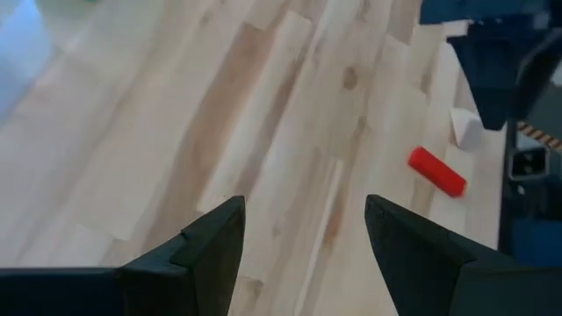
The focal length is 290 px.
Could you tell me how far to the left or right the red bar near 435,170 is from the fingers (cm)? Tell me briefly. About 17.4cm to the right, I think.
Give the depth of the red bar near 435,170 relative to the camera. (Unit: cm) Tell me briefly. Close to 34.3cm.
